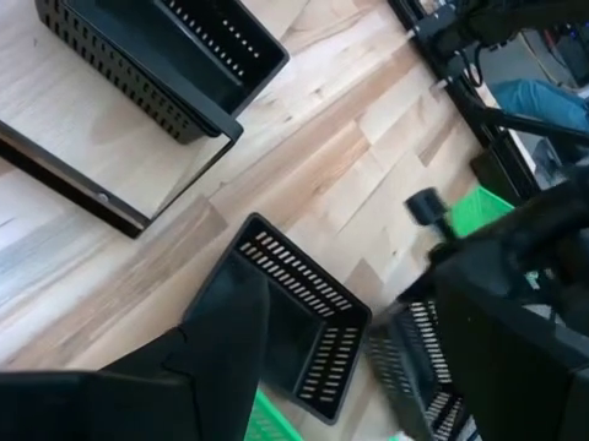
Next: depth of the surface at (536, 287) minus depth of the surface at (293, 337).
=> -0.059m
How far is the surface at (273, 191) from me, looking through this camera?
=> 0.426m
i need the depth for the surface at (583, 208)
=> 0.302m
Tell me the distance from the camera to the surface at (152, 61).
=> 0.183m
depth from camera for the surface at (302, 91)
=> 0.501m
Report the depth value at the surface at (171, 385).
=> 0.054m
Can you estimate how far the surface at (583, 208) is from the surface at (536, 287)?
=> 0.074m
